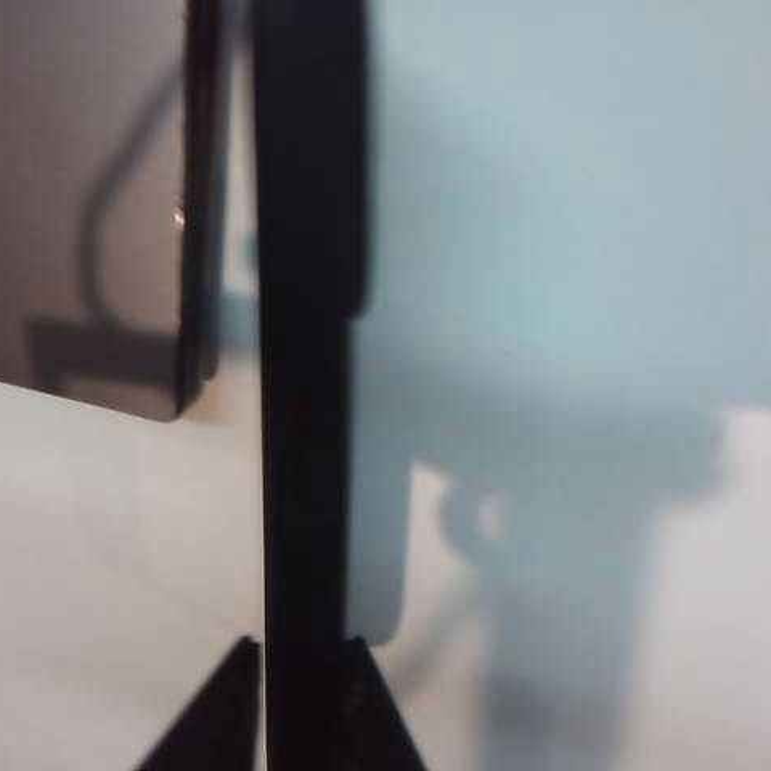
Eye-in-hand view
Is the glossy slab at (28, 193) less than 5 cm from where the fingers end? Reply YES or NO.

NO

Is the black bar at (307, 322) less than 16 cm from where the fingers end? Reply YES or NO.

YES

